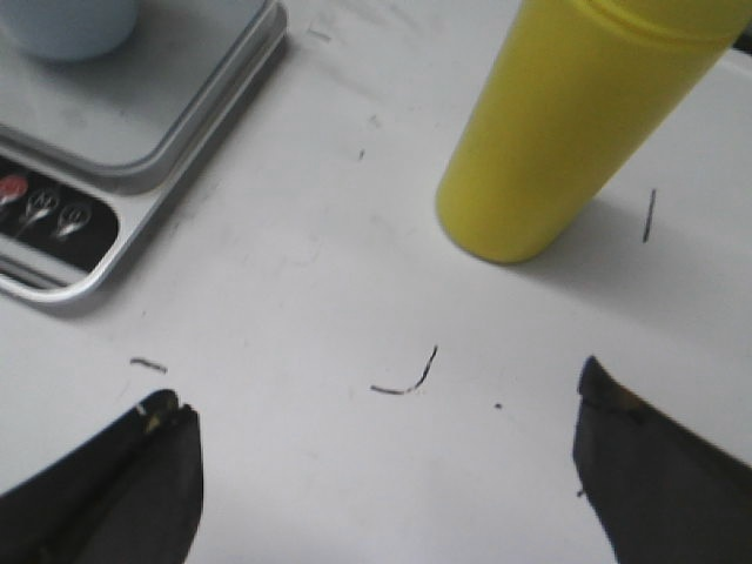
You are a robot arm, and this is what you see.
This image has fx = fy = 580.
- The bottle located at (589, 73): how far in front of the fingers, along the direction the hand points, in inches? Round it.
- Around 3 in
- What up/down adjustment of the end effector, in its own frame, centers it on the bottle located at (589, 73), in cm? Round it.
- Up 6 cm
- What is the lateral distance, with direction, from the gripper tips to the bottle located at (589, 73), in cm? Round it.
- Right 6 cm
